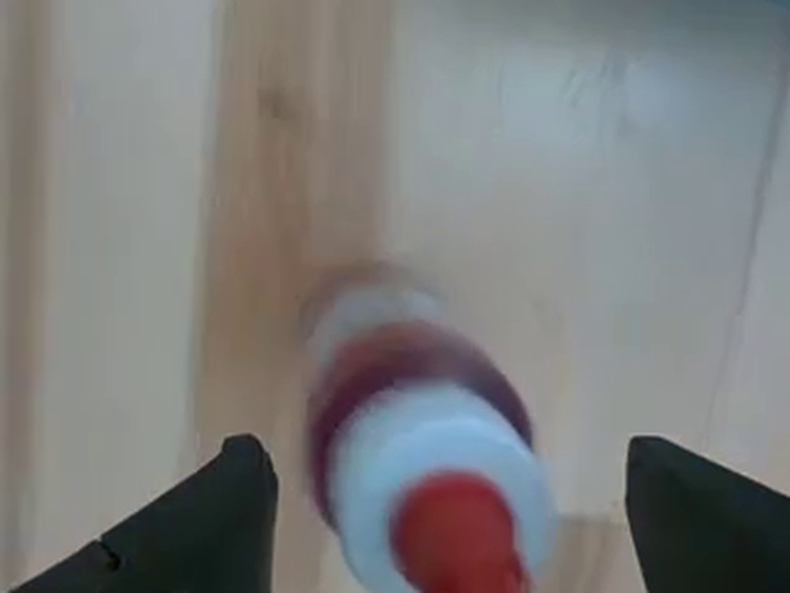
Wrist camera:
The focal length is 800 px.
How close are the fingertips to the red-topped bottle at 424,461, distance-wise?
14 mm
